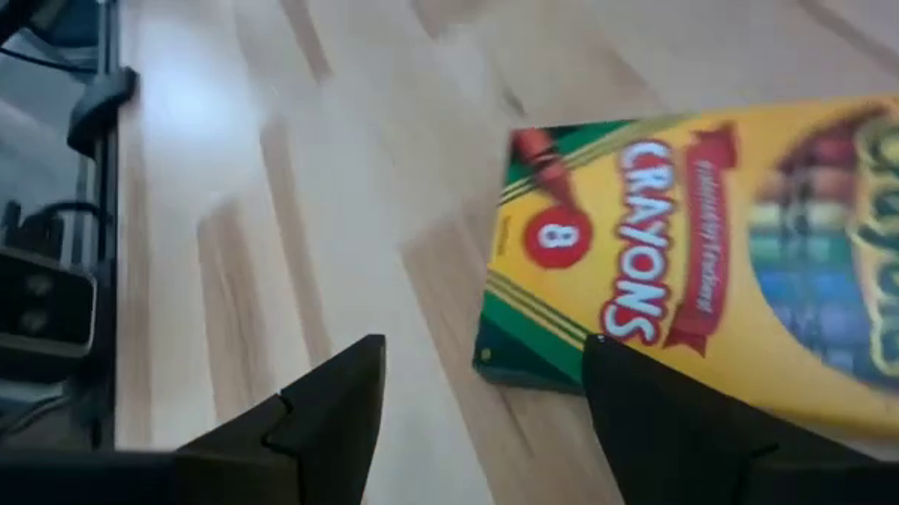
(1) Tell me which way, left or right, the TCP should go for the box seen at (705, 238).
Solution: right
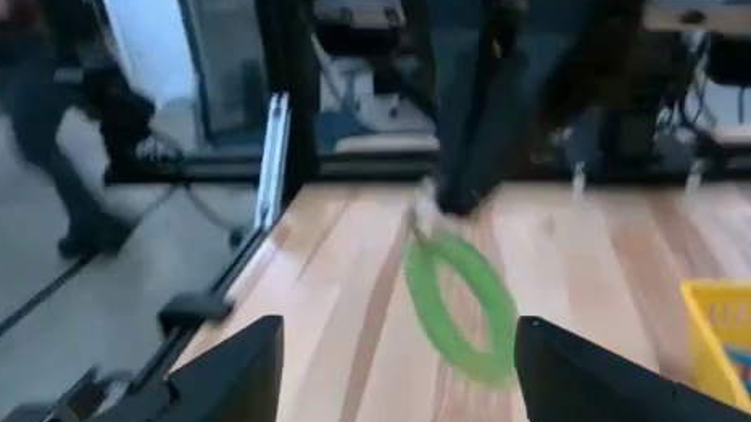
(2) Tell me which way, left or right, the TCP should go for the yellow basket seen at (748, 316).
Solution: right
